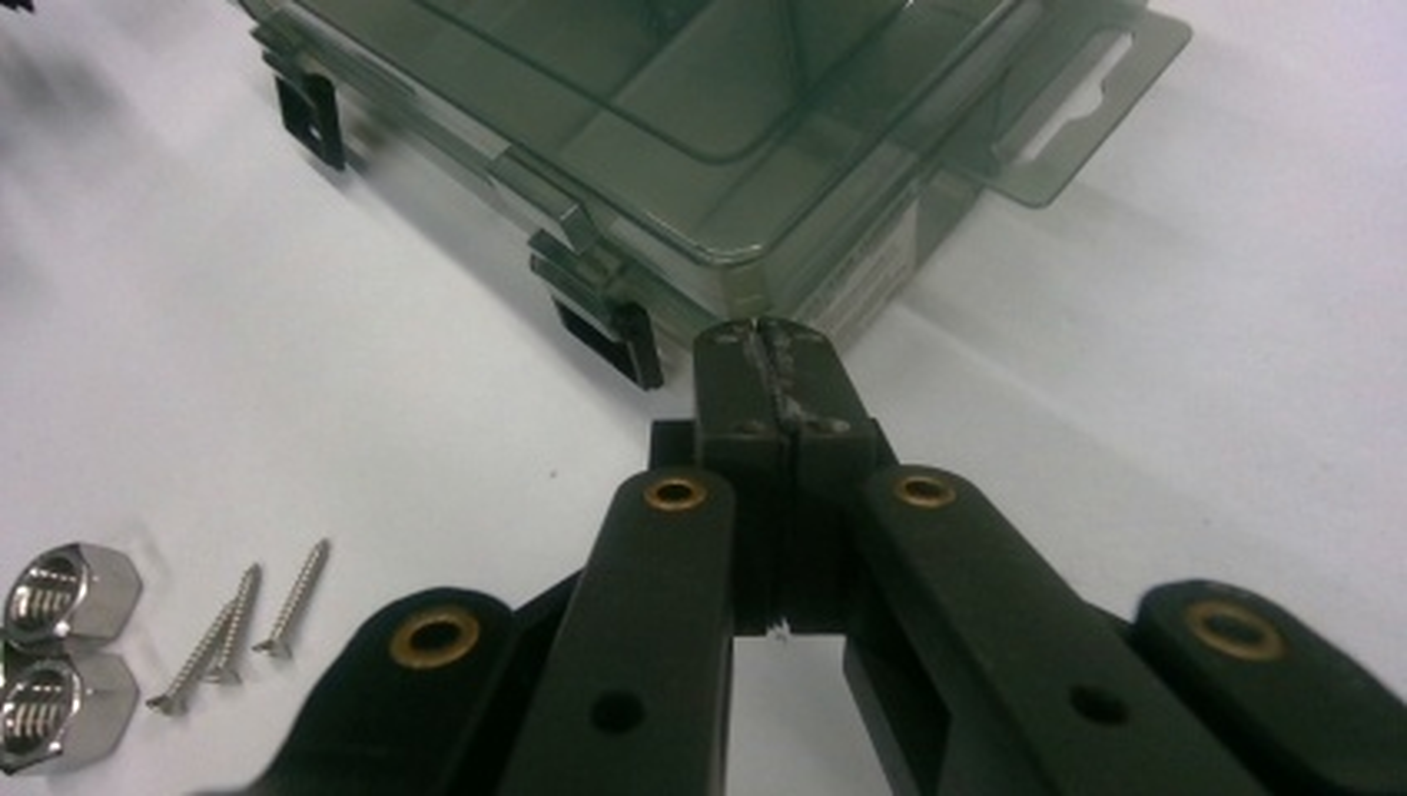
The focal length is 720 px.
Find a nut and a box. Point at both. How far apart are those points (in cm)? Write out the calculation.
Nut: at (71, 605), depth ≈ 14.7 cm
Box: at (735, 150), depth ≈ 16.5 cm
Gap in the image plane ≈ 16.9 cm
Depth gap = 16.5 - 14.7 = 1.8 cm
Straight-line distance = √(gap in the image plane² + depth gap²) = √(16.9² + 1.8²) = 17.0 cm
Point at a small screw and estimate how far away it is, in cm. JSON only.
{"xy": [277, 645], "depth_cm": 14.3}
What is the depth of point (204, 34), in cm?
25.5
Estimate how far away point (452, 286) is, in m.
0.174
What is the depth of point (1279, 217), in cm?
13.2
